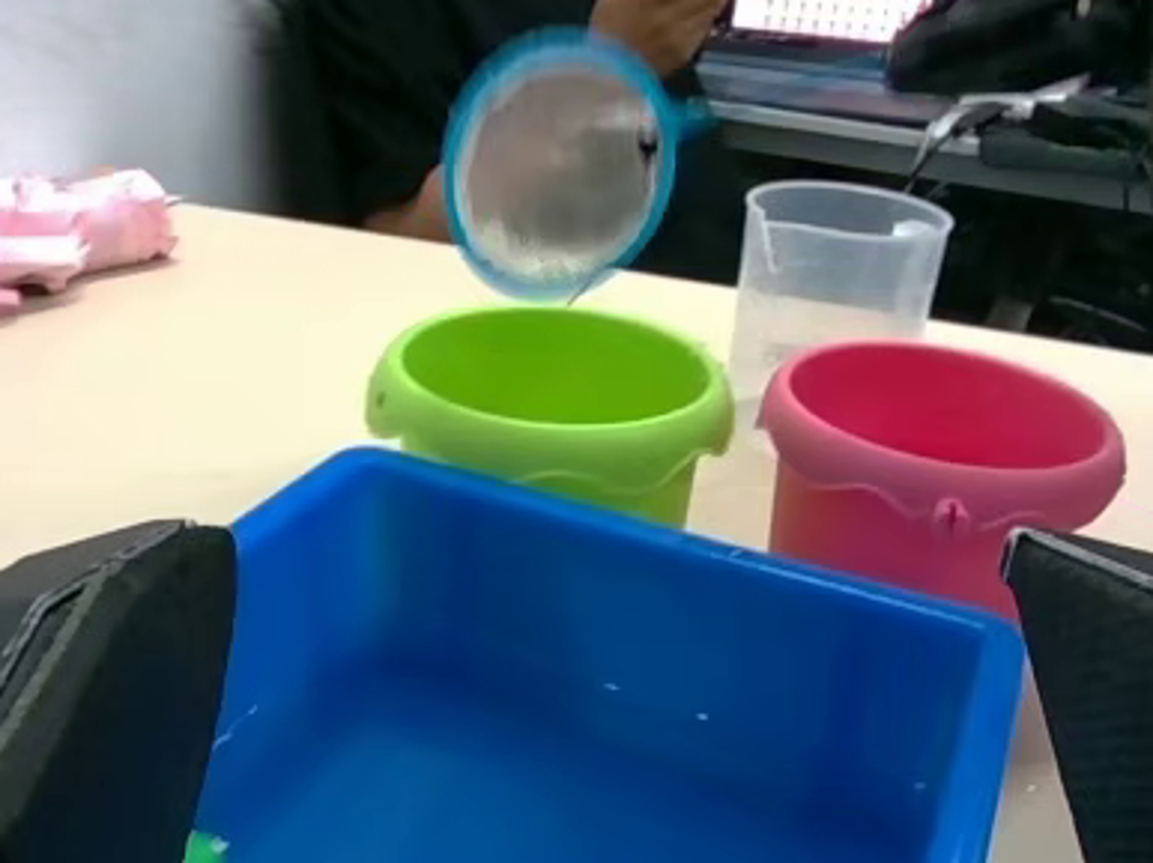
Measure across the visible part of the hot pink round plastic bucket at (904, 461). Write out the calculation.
Physical size ~ 10.4 cm
Edges: (761, 422), (1099, 514)
Size in pixels = sqrt((1099 - 761)**2 + (514 - 422)**2) = 350 px
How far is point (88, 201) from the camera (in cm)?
70.2
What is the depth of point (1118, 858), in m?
0.084
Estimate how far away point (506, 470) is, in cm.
34.5
